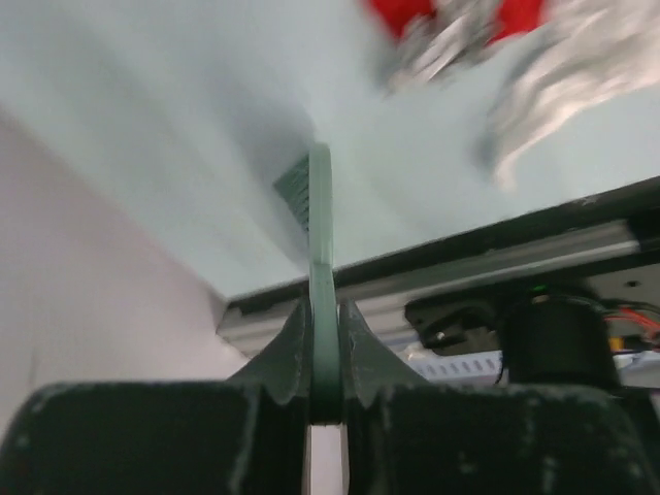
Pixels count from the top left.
the depth at the surface at (249, 27), in cm? 19.2 centimeters
Quick one: depth of the surface at (510, 155), in cm? 20.6 centimeters
how far between the surface at (556, 267) and the surface at (384, 329)
Measure in cm. 14.9 centimeters
In this picture, how far from the camera is the surface at (384, 329), in cm? 35.3 centimeters
How much extra depth does the surface at (556, 267) have over the surface at (536, 135), in cm? 6.6 centimeters
Looking at this photo, what's the depth of the surface at (646, 231), in cm? 22.8 centimeters
How far does the surface at (510, 155) sit from the surface at (536, 135), in cm? 1.6 centimeters
Find the distance between the surface at (383, 295) and the camera. Measure in cm. 31.9 centimeters
